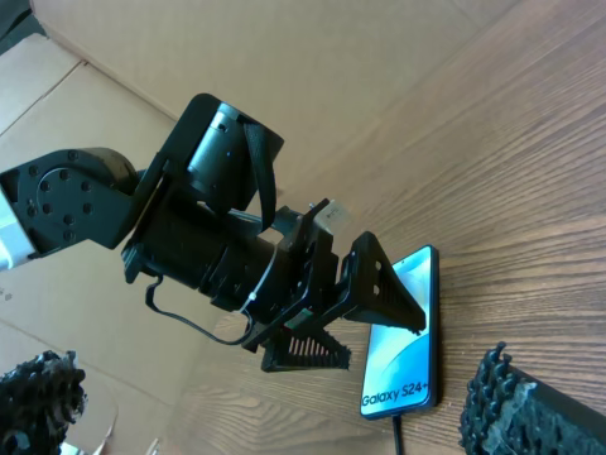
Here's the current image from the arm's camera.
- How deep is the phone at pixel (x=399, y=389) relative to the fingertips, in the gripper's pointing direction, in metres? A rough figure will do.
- About 0.16 metres.
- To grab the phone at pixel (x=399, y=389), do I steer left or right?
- I'm going with right.
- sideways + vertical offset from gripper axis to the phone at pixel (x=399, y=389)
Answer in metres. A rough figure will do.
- It's 0.09 metres right and 0.18 metres down.
